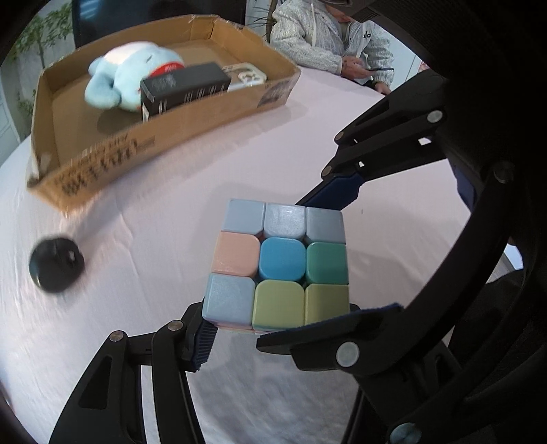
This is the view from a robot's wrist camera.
**Question:** What's the actual width across the pastel cube at [282, 261] in mm? No need to be exact.
**Answer:** 19 millimeters.

**Question:** Please tell me whether the black carton or the pastel cube at [282, 261] is farther from the camera.
A. the pastel cube
B. the black carton
**Answer:** B.

